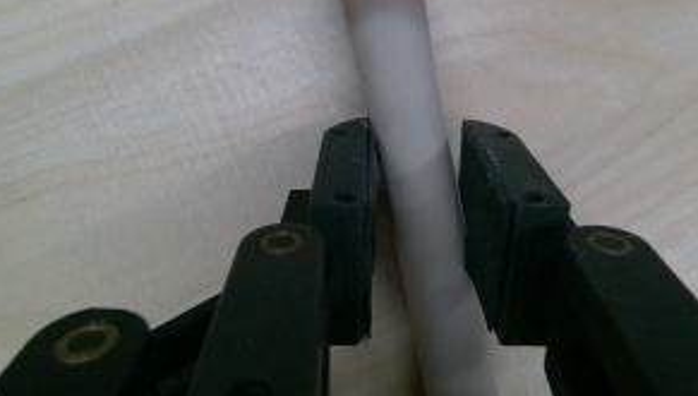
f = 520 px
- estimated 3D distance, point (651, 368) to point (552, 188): 3 centimetres
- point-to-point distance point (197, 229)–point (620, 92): 10 centimetres
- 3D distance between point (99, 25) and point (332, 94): 6 centimetres
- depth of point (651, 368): 5 centimetres
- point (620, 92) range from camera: 11 centimetres
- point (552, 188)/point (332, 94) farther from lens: point (332, 94)
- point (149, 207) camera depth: 12 centimetres
